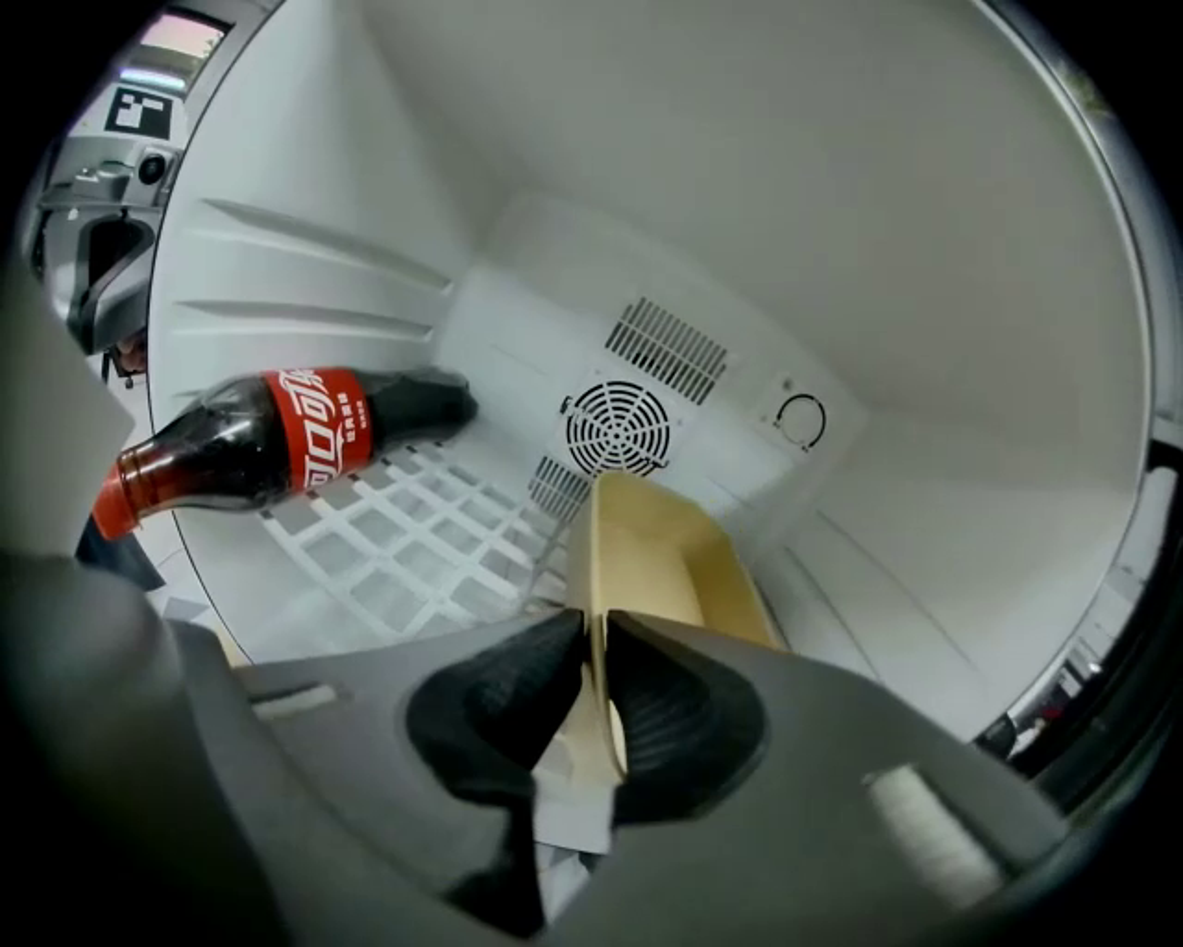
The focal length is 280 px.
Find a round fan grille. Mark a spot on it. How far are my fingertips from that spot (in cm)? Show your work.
Where the fingertips would meet: at (576, 603), depth ≈ 10.7 cm
Round fan grille: at (616, 428), depth ≈ 22.3 cm
Ahead = object depth − fingertip depth = 22.3 − 10.7 = 11.6 cm
Right of the fingertips ≈ 2.5 cm
Down from the fingertips ≈ -8.9 cm
Total distance = √(ahead² + right² + down²) = √(11.6² + 2.5² + (-8.9)²) = 14.8 cm
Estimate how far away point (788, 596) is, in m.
0.184
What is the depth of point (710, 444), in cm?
21.8
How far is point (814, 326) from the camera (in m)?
0.164
